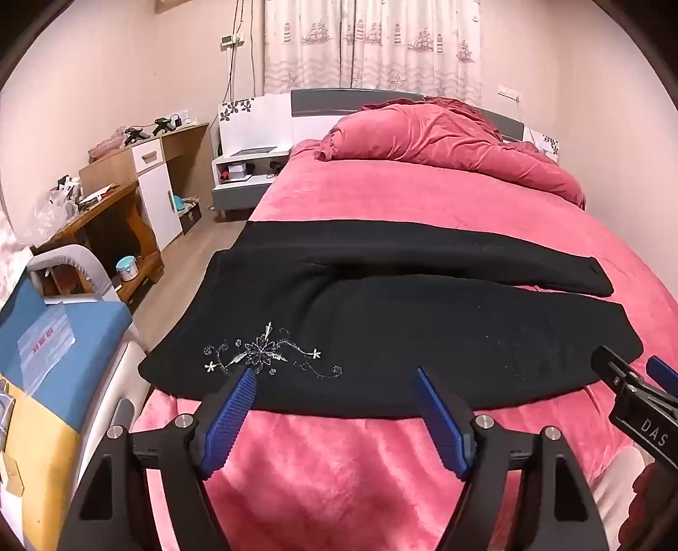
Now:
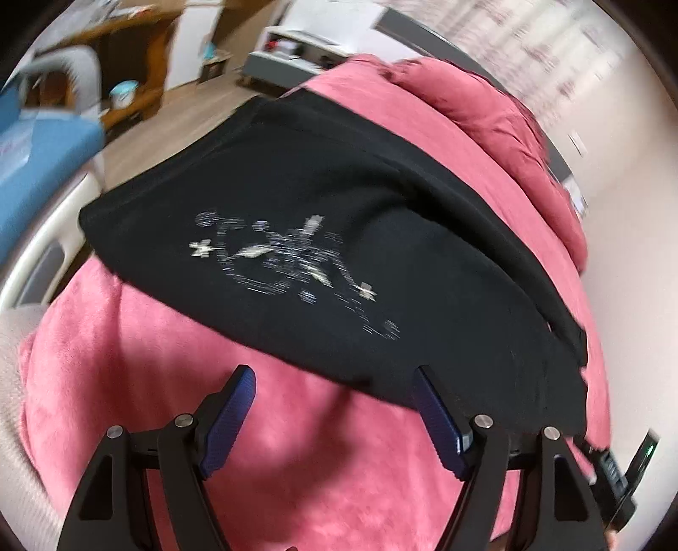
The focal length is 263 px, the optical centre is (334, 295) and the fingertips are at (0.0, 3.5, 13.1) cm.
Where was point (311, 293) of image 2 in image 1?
[274, 369]
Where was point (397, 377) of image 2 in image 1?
[348, 400]
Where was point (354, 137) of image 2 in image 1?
[281, 253]
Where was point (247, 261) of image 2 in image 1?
[236, 364]
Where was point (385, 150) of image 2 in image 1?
[307, 249]
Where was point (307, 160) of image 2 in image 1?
[257, 287]
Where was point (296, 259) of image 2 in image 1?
[263, 353]
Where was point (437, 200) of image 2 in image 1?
[356, 263]
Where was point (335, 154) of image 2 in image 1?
[273, 273]
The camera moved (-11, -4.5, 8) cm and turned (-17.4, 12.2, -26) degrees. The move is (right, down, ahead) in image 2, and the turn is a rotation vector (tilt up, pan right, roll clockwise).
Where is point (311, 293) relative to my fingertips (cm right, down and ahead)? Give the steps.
Same point in image 1: (274, 369)
Lens distortion: small
Corrected for the turn = (274, 369) rotated by (17.4, -12.2, 26) degrees = (204, 244)
Disparity in x = 204 − 311 = -107 px
Pixels from centre = 204 − 334 = -130 px
Depth = (focal length × move right − pixels from centre × move ahead) ÷ disparity = (263 × (-11) − (-130) × 8) ÷ (-107) = (-2893 − (-1040)) ÷ (-107) = -1853 ÷ (-107) = 17.3 cm
Right of the camera = (x − centre x) × depth ÷ focal length = (311 − 334) × 17.3 ÷ 263 = -1.5 cm
Down from the camera = (y − centre y) × depth ÷ focal length = (293 − 295) × 17.3 ÷ 263 = -0.1 cm
Offset = (right, down, depth) − fingertips = (-1.5, -0.1, 17.3) − (0.0, 3.5, 13.1) = (-1.5, -3.6, 4.2) cm
Between the fingers? no
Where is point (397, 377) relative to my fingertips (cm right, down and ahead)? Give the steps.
Same point in image 1: (348, 400)
Lens distortion: small
Corrected for the turn = (348, 400) rotated by (17.4, -12.2, 26) degrees = (266, 302)
Disparity in x = 266 − 397 = -131 px
Pixels from centre = 266 − 334 = -68 px
Depth = (focal length × move right − pixels from centre × move ahead) ÷ disparity = (263 × (-11) − (-68) × 8) ÷ (-131) = (-2893 − (-544)) ÷ (-131) = -2349 ÷ (-131) = 17.9 cm
Right of the camera ≈ 4.5 cm
Down from the camera ≈ 5.9 cm
Offset = (right, down, depth) − fingertips = (4.5, 5.9, 17.9) − (0.0, 3.5, 13.1) = (4.5, 2.4, 4.8) cm
Between the fingers? no
